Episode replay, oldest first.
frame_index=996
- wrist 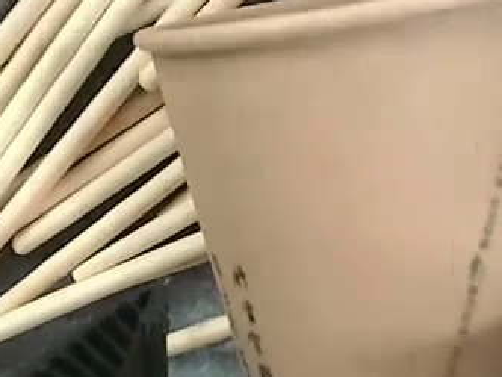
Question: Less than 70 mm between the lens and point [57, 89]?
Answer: No.

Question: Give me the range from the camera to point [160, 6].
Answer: Roughly 157 mm from the viewpoint.

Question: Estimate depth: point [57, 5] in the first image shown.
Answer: Around 150 mm.

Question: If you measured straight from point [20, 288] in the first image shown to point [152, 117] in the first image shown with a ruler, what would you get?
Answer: Best guess: 53 mm.

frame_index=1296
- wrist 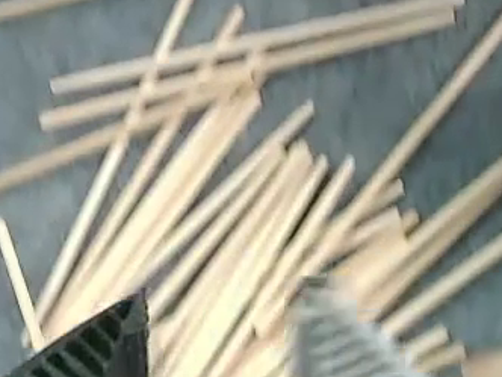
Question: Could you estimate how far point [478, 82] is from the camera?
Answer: About 307 mm from the camera.

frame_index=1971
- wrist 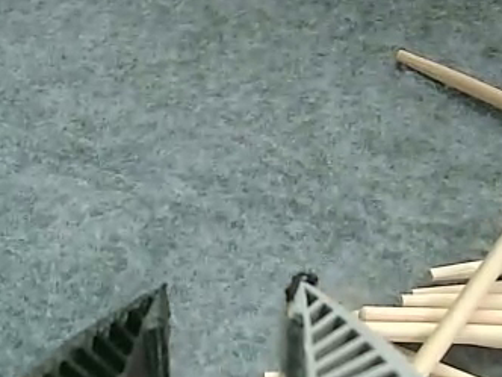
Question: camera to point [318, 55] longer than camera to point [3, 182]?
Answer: Yes.

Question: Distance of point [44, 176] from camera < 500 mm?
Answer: Yes.

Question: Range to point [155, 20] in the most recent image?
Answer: 265 mm.

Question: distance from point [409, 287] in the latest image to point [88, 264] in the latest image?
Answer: That's roughly 99 mm.

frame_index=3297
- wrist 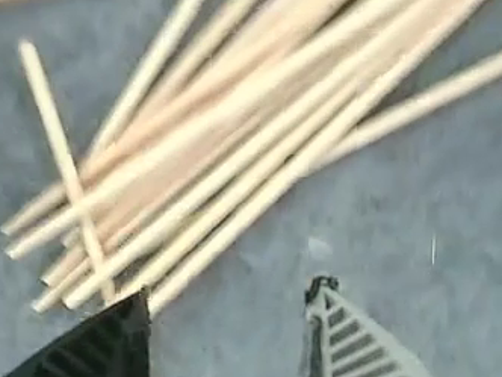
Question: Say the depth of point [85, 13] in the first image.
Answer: 153 mm from the camera.

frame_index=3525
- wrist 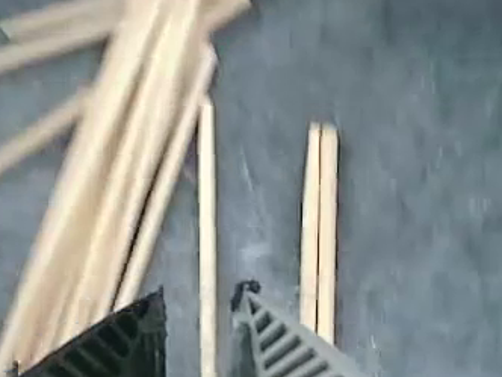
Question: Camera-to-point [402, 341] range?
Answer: Roughly 240 mm.

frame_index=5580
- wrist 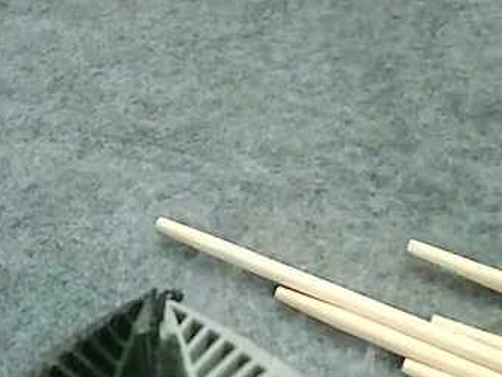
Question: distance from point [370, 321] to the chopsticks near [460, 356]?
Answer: Around 24 mm.

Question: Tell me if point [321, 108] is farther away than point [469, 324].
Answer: Yes.

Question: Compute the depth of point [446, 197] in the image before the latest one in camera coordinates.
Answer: It's roughly 237 mm from the lens.

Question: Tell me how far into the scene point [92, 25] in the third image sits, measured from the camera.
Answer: That's 261 mm.

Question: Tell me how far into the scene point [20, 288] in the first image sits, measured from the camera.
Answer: It's about 165 mm away.

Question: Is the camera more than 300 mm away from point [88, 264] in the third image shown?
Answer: No.

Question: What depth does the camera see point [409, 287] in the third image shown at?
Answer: Somewhere near 216 mm.

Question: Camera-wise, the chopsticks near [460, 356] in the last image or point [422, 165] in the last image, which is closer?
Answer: The chopsticks near [460, 356] in the last image is nearer the lens.

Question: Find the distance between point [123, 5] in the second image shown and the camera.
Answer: About 311 mm.

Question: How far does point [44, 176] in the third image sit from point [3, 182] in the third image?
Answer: My estimate is 14 mm.

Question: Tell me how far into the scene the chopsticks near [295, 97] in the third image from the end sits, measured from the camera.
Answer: 234 mm.

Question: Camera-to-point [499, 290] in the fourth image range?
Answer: That's 256 mm.

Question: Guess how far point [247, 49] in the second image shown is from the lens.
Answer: About 306 mm.

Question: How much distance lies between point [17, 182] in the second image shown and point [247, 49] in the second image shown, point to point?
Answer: It comes to 120 mm.

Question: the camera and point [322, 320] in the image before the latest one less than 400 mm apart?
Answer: Yes.

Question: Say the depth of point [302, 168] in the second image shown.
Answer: Its depth is about 305 mm.

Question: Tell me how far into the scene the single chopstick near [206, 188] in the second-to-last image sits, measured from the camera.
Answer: 240 mm.

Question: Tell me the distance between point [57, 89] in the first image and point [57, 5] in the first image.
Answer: About 19 mm, straight-line.

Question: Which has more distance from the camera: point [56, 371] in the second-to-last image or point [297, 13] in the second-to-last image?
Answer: Point [297, 13] in the second-to-last image.

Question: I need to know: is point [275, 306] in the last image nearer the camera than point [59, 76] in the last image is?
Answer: Yes.

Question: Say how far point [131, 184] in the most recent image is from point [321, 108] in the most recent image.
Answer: Somewhere around 69 mm.

